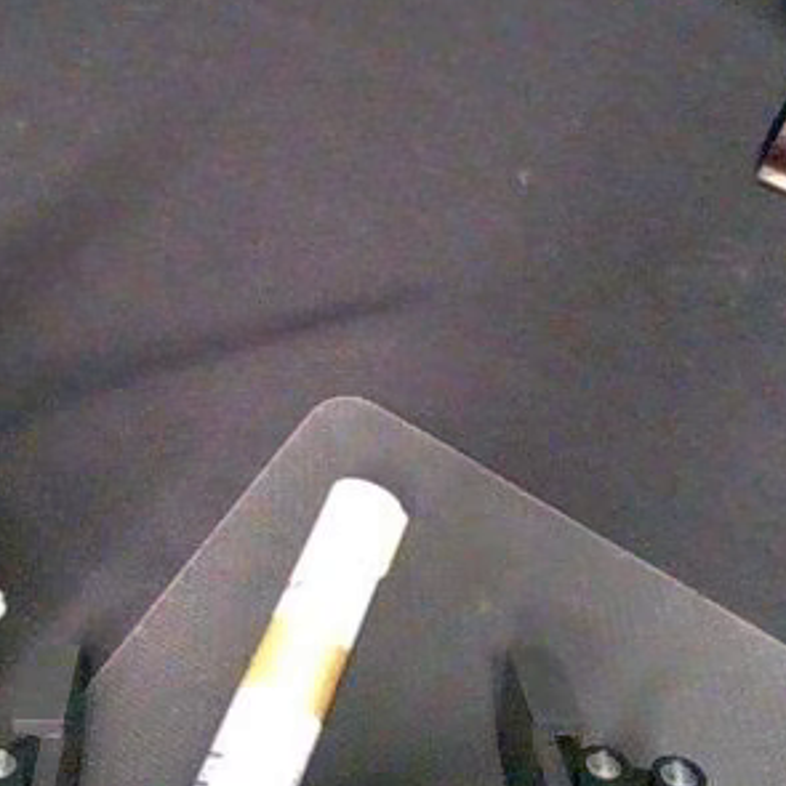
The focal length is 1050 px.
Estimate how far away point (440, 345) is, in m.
0.225
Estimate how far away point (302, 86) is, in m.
0.273
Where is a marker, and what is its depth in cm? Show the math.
Position in the image: (294, 678)
Endpoints: (236, 687), (321, 724)
Apparent size = sqrt((321 - 236)^2 + (724 - 687)^2) = 93 px
True size: about 1.5 cm
Depth = focal length * true size / apparent size = 1050 * 1.5 / 93 = 16.9 cm
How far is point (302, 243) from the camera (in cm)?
24.2
